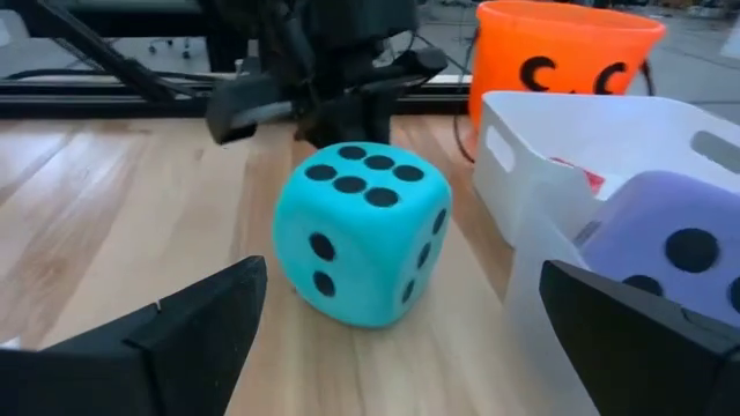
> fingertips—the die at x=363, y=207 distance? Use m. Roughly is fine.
roughly 0.06 meters
